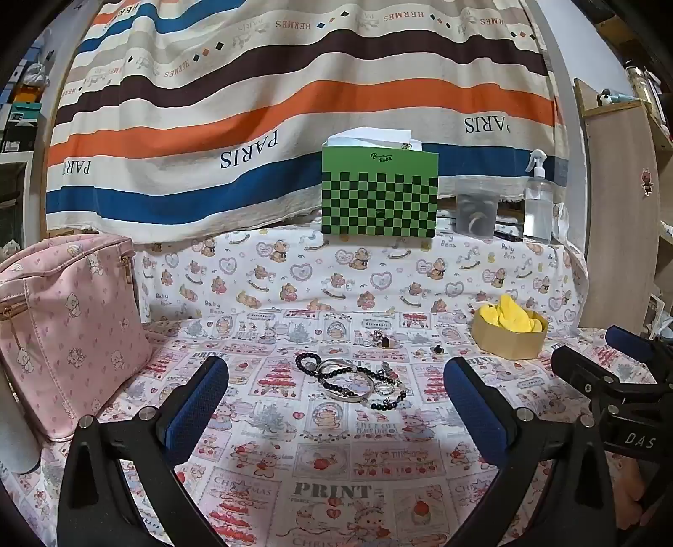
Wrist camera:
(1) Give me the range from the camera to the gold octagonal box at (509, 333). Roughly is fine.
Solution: About 28 cm from the camera.
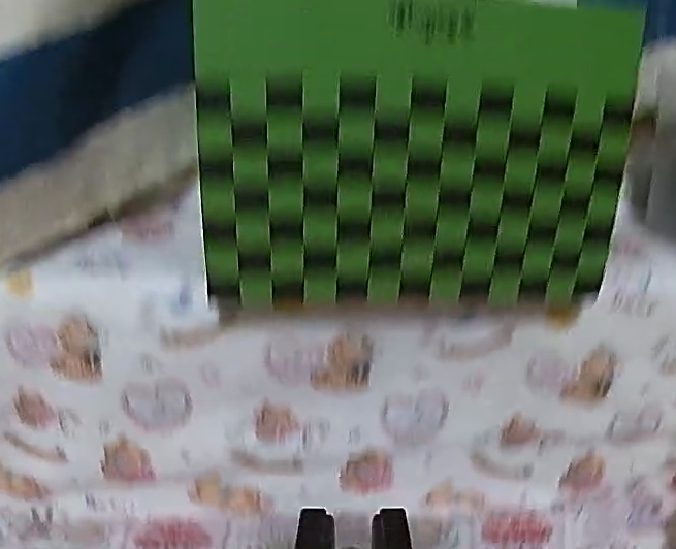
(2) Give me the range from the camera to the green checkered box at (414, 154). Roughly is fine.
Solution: About 24 cm from the camera.
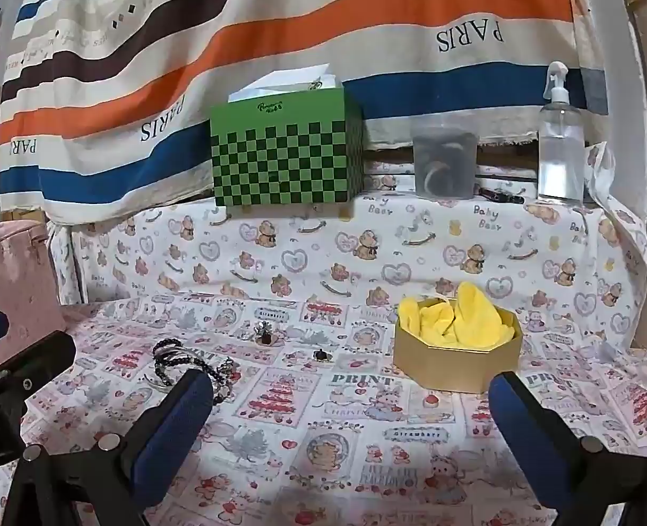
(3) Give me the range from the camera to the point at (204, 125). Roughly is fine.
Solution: About 44 cm from the camera.
